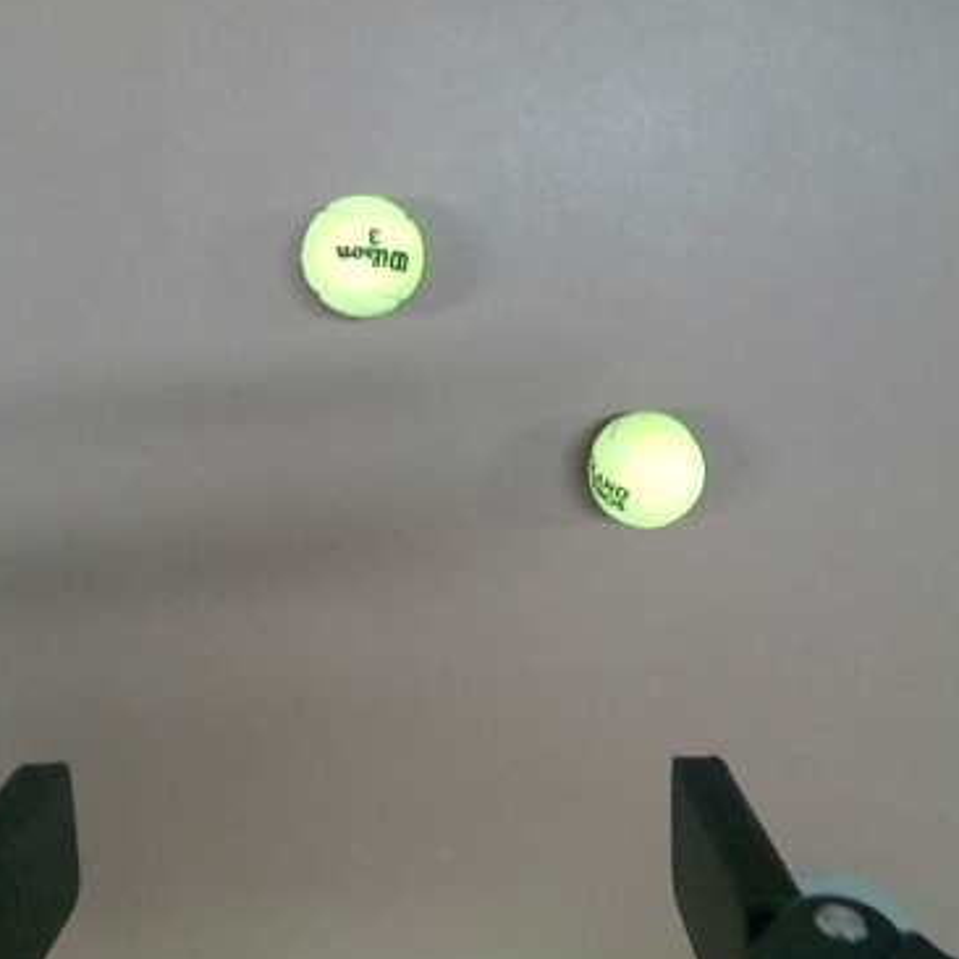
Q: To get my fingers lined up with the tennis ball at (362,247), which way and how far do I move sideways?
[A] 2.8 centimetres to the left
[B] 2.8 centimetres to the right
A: A
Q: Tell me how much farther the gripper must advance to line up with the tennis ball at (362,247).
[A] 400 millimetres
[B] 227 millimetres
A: A
